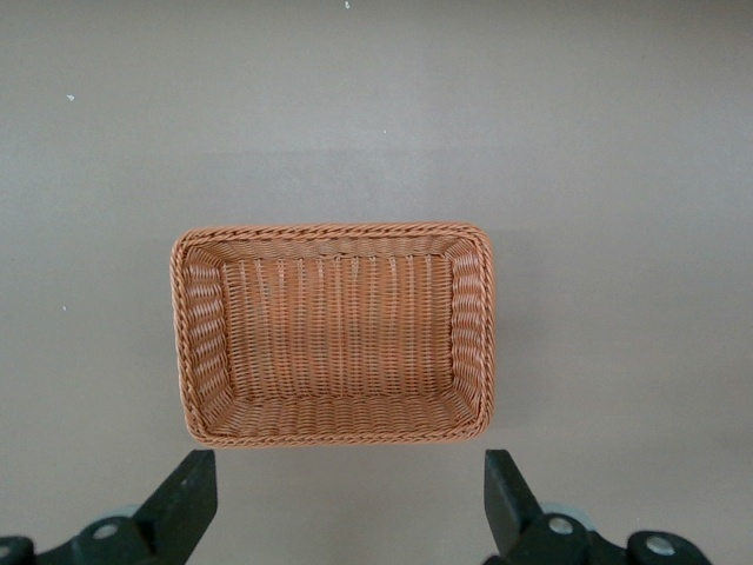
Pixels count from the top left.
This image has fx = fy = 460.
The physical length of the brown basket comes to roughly 13 in.
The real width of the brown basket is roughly 9 in.
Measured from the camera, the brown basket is 22 in away.
